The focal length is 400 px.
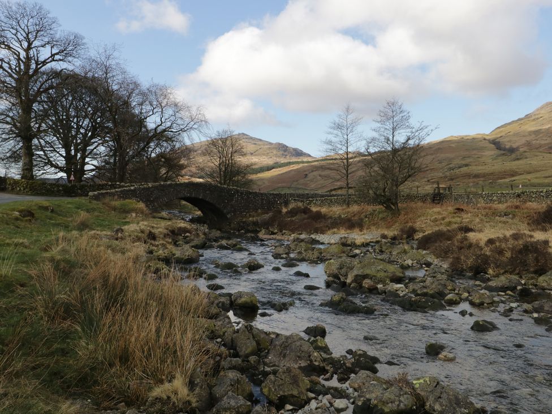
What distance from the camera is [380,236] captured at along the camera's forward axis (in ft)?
94.4

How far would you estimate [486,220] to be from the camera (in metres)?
27.2

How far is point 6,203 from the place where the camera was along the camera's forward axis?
20.4 m

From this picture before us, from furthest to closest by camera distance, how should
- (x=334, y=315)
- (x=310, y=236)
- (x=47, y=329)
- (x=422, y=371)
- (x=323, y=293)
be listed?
(x=310, y=236), (x=323, y=293), (x=334, y=315), (x=422, y=371), (x=47, y=329)

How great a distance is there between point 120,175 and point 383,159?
79.1 ft

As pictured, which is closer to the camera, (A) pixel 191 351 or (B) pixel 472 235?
(A) pixel 191 351

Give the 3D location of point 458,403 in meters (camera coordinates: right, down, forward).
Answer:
(2.81, 3.03, 6.12)

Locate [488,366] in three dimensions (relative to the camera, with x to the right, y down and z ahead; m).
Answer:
(4.28, 3.21, 8.01)

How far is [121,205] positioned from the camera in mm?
28594

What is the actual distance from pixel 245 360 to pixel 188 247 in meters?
13.4

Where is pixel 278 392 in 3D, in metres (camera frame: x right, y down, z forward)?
(0.04, 2.98, 6.39)

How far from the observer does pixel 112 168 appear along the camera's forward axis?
39.2 metres

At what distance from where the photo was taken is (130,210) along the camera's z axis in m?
28.3

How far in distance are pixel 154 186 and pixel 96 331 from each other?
27.0 meters

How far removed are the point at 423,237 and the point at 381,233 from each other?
5.43m

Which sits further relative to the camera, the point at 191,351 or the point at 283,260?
the point at 283,260

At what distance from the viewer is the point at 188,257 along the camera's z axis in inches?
744

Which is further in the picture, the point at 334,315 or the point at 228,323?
the point at 334,315

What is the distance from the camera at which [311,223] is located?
36.2 metres

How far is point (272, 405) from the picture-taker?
20.6ft

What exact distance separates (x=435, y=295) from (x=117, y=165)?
33446 millimetres

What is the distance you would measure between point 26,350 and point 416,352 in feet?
24.3

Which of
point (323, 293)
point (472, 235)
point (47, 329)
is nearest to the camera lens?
point (47, 329)
